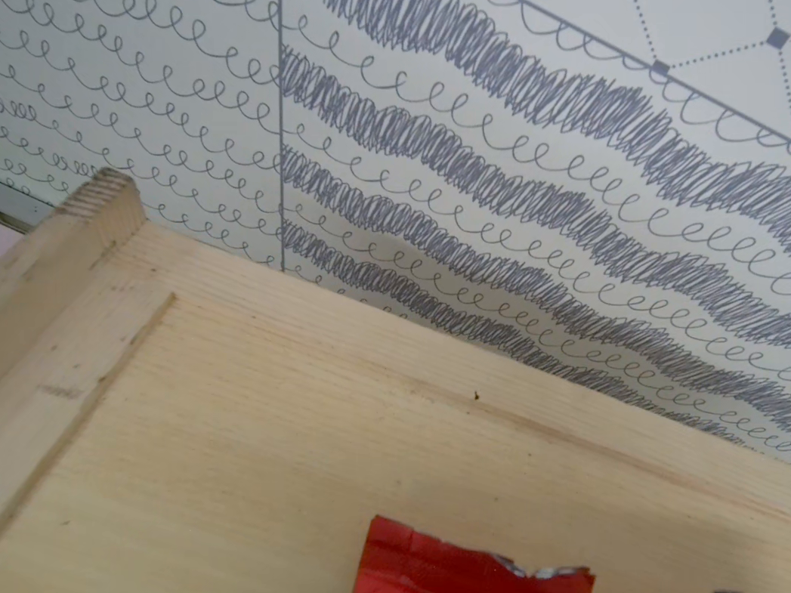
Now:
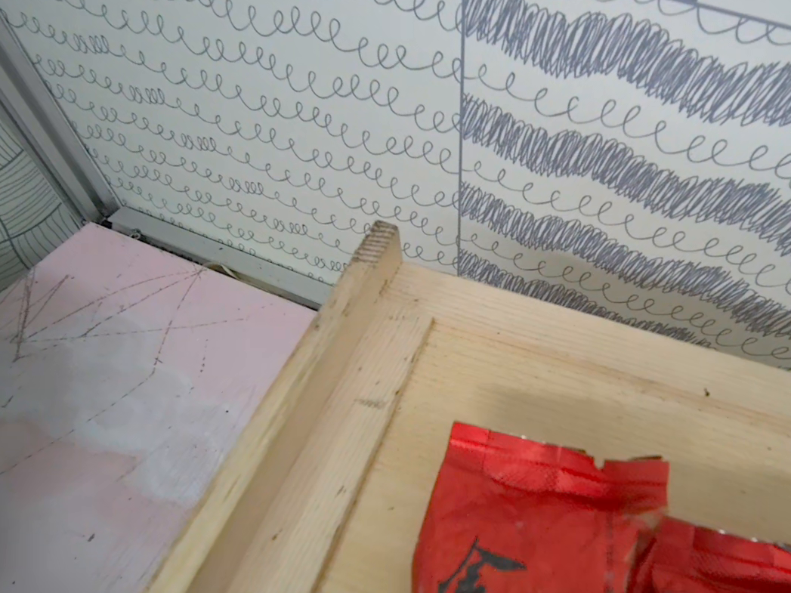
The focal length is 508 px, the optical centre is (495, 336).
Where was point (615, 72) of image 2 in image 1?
[443, 53]
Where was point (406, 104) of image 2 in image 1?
[215, 43]
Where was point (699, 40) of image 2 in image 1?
[524, 37]
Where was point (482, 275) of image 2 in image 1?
[308, 250]
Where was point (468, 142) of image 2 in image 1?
[288, 100]
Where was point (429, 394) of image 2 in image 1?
[149, 383]
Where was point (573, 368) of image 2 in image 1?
[339, 362]
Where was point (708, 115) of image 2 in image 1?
[531, 116]
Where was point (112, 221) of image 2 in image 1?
out of view
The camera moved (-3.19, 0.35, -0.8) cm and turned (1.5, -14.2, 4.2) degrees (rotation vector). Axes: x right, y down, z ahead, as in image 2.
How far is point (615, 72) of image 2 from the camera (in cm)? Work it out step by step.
In image 1: (443, 53)
Lens distortion: small, but non-square pixels can throw off triangulation
Depth by eye: about 24.5 cm
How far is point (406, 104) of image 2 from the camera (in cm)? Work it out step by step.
In image 1: (215, 43)
Lens distortion: small, but non-square pixels can throw off triangulation
Depth by eye: about 30.3 cm
